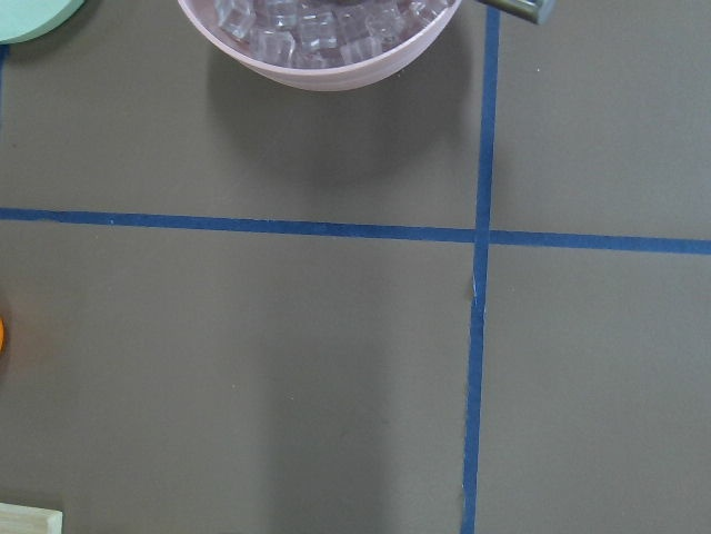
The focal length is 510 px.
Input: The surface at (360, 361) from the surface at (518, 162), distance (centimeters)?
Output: 18.5 cm.
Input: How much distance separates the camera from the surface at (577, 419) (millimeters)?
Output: 359 mm.
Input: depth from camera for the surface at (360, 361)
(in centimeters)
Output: 37.9 cm.
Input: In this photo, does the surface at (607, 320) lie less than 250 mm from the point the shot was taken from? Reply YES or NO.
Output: NO.
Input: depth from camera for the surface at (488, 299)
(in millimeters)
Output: 371 mm.
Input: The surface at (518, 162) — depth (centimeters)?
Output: 37.6 cm.
